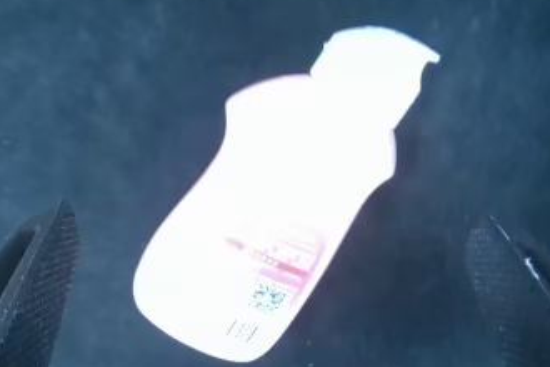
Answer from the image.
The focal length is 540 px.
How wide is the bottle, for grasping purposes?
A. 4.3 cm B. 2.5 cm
A
